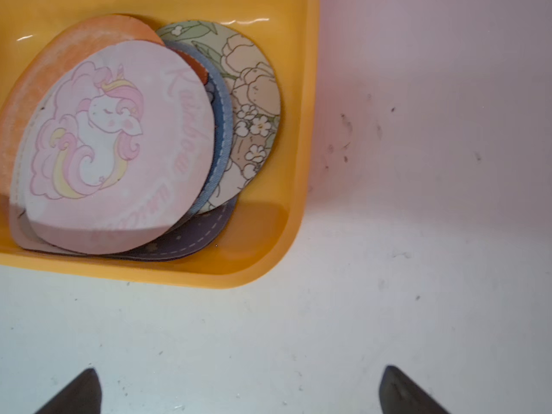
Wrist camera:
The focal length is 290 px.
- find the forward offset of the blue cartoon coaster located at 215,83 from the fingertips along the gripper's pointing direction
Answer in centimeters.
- Roughly 21.5 cm ahead of the tips.
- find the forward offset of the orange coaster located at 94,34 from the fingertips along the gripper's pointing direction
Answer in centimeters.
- Roughly 27.9 cm ahead of the tips.
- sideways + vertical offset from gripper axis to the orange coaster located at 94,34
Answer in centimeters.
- Aligning the claw with the orange coaster located at 94,34 in the gripper's own frame takes 15.8 cm left and 11.4 cm up.
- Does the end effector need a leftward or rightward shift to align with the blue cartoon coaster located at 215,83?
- Left, judging by the image.
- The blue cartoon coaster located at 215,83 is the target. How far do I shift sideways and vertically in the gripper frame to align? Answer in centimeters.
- Move the gripper 3.0 cm left and 7.5 cm up.
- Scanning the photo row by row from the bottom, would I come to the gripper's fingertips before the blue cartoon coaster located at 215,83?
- Yes.
